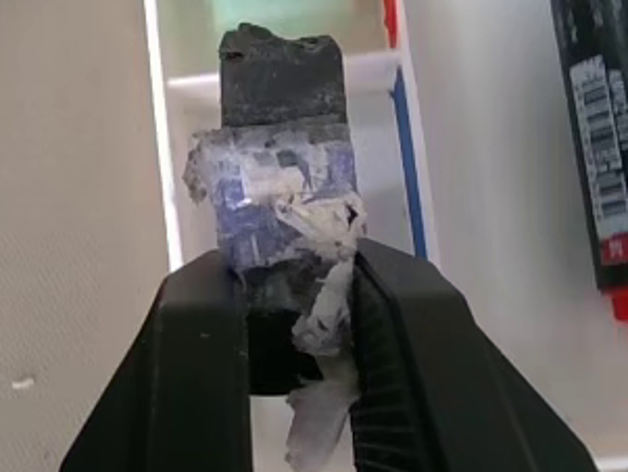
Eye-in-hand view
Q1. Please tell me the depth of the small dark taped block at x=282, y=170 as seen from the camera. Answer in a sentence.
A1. Along the camera's viewing axis, the small dark taped block at x=282, y=170 is 94 mm out.

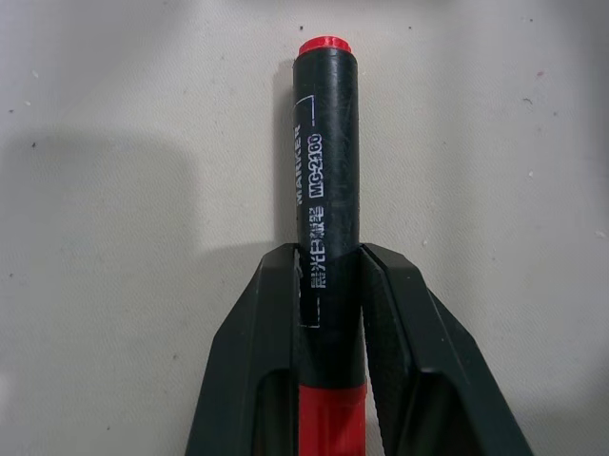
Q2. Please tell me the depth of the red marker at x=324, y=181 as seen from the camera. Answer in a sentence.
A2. Along the camera's viewing axis, the red marker at x=324, y=181 is 93 mm out.

